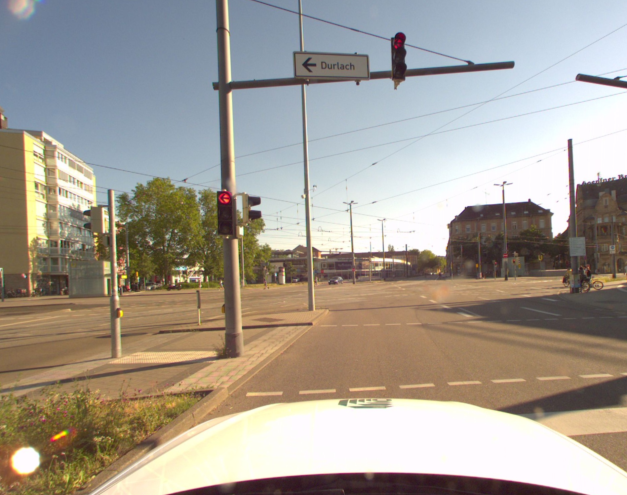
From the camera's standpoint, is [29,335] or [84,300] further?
[84,300]

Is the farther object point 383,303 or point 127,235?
point 127,235

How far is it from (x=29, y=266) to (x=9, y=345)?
171ft

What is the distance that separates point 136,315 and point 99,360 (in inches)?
411

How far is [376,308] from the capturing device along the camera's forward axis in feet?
48.9

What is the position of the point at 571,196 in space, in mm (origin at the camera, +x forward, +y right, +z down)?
(20117, 17493, -3520)

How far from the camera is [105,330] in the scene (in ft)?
38.6

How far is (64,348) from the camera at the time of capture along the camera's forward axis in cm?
893

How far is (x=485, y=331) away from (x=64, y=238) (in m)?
66.4

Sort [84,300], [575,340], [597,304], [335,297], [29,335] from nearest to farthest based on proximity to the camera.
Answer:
[575,340]
[29,335]
[597,304]
[335,297]
[84,300]

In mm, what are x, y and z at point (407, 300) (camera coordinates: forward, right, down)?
(18604, 5683, 3075)

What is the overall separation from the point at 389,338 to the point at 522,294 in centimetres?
1739

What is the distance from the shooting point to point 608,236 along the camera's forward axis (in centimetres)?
6938

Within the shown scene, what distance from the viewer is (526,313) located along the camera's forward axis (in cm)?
1155

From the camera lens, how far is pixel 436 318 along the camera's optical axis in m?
11.0

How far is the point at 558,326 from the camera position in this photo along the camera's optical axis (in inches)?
330

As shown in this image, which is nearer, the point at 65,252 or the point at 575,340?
the point at 575,340

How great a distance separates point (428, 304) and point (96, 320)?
15.2 m

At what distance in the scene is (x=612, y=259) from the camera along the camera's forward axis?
6891 cm

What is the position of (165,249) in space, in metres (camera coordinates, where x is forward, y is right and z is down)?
(71.28, -28.95, 0.74)

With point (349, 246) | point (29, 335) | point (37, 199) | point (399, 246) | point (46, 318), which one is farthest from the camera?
point (37, 199)

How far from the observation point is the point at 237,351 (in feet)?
21.4

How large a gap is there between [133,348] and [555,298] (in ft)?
67.0
